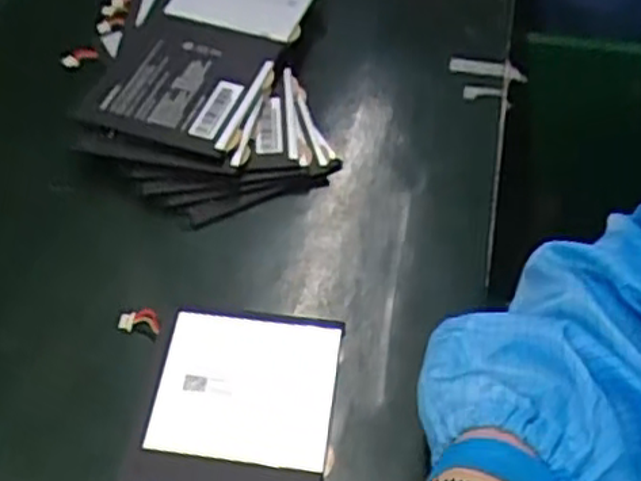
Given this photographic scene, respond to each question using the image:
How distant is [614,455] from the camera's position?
299 millimetres

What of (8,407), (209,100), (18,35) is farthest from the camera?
(18,35)

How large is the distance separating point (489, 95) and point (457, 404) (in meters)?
0.236

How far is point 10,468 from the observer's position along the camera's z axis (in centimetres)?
35.6

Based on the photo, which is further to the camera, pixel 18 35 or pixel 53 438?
pixel 18 35

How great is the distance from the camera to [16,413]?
37.1 cm

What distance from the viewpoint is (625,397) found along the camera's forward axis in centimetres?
31.8

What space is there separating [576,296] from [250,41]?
23.7cm

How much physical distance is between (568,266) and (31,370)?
0.252m

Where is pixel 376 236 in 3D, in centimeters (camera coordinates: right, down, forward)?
(3.0, -0.2, 43.7)

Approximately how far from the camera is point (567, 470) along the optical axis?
294 millimetres

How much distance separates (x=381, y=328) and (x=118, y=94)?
0.194m

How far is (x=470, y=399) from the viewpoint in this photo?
0.316m

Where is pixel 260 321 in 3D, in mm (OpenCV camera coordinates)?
(-29, 40, 406)

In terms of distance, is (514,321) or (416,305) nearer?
(514,321)

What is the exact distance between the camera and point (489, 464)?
286 millimetres

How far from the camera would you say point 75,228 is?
1.408 ft

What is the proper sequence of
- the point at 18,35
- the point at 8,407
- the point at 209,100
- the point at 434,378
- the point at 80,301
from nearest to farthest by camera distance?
the point at 434,378, the point at 8,407, the point at 80,301, the point at 209,100, the point at 18,35

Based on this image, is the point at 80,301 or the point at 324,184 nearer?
the point at 80,301

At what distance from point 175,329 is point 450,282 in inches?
5.60

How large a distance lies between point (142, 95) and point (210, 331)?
0.140m

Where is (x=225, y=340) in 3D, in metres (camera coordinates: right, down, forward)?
(-0.047, 0.049, 0.404)

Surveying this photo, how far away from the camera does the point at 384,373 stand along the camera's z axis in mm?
394
